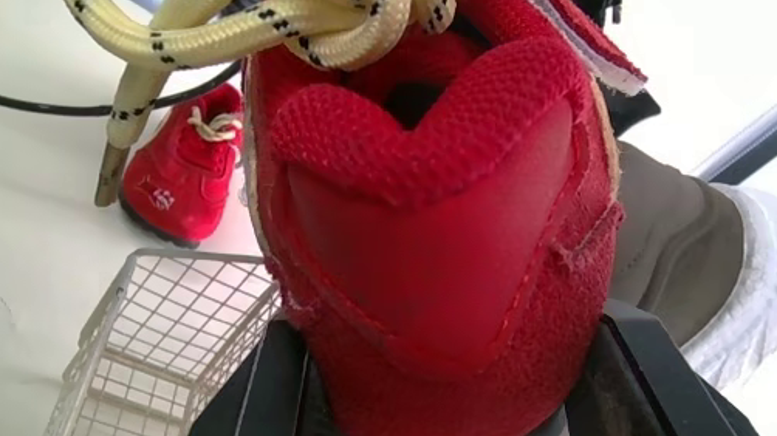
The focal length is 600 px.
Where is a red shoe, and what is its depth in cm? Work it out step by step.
Location: (177, 180)
Edge pixels: (146, 146), (231, 174)
Size in pixels = √((231 - 146)² + (174 - 146)²) = 89 px
Physical size ≈ 6.3 cm
Depth = focal length × physical size / size in pixels = 600 × 6.3 / 89 = 42.5 cm
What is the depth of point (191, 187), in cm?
43.4
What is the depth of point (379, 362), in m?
0.07
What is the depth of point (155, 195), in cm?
41.8
